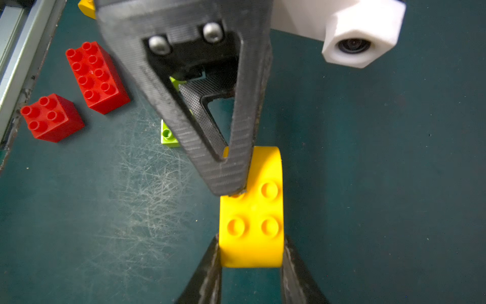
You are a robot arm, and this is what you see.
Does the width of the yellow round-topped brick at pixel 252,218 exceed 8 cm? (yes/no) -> No
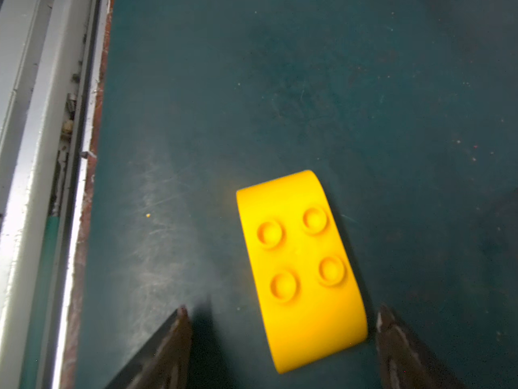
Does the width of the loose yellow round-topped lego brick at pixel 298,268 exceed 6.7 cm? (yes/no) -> No
